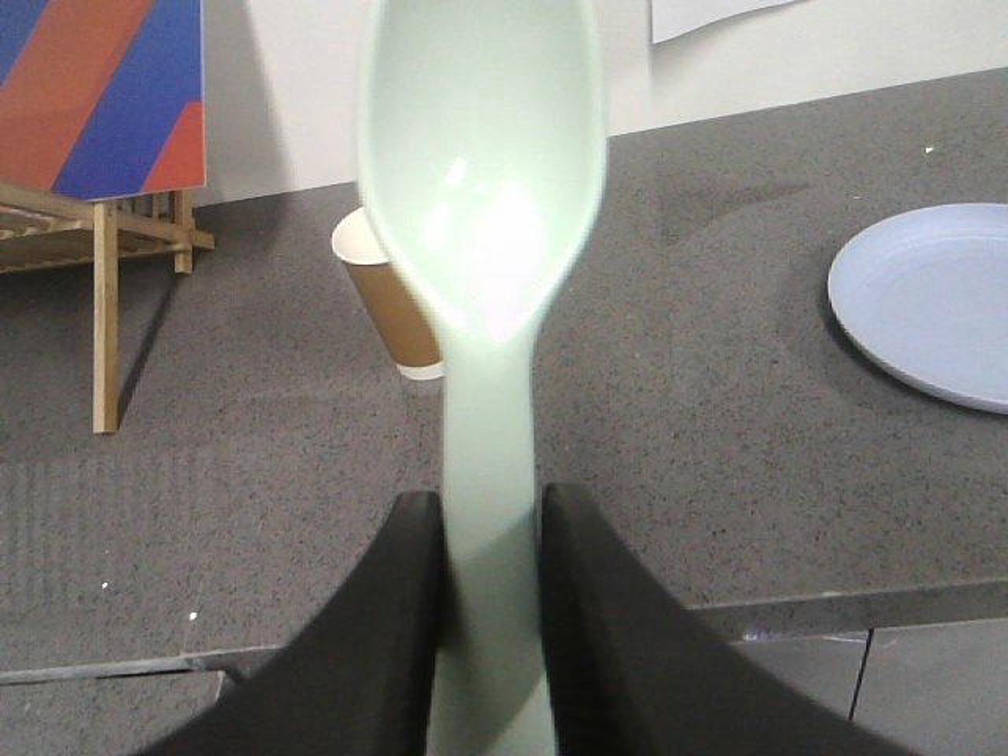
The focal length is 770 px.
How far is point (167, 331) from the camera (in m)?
0.773
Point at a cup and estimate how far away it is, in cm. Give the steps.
Position in the image: (400, 323)
Edge pixels: (343, 218), (430, 379)
Span in the image = √((430 − 343)² + (379 − 218)²) = 183 px
True span ≈ 14.7 cm
Distance from the camera = focal length × true span / span in the image = 770 × 14.7 / 183 = 61.9 cm
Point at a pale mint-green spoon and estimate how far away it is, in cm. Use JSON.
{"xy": [481, 129], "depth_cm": 13.3}
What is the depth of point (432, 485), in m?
0.560
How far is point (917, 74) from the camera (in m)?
0.859
